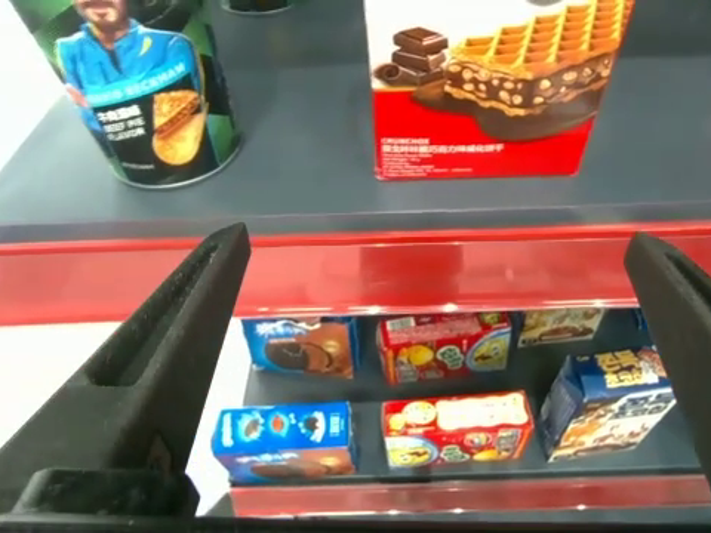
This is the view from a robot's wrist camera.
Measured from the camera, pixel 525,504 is 50.0 cm away.
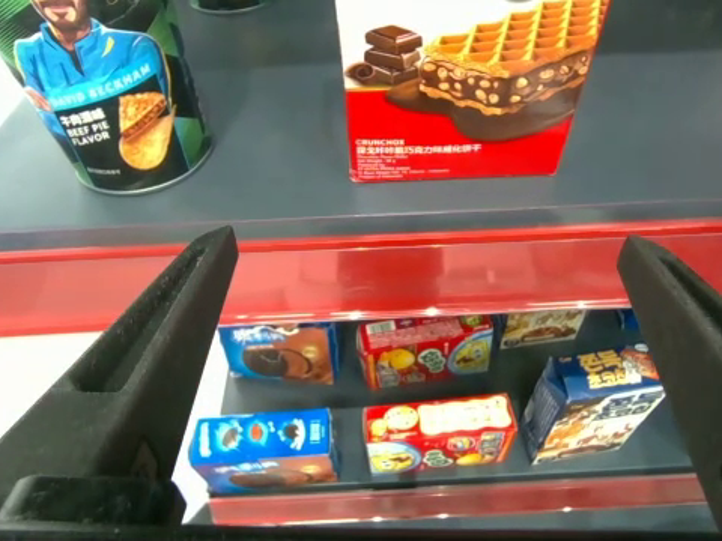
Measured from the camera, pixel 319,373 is 56.1 cm away.
